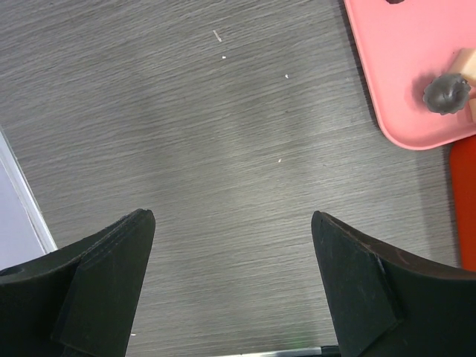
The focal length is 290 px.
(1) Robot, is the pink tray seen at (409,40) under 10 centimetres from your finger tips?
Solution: No.
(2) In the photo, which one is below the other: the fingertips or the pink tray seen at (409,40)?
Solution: The fingertips.
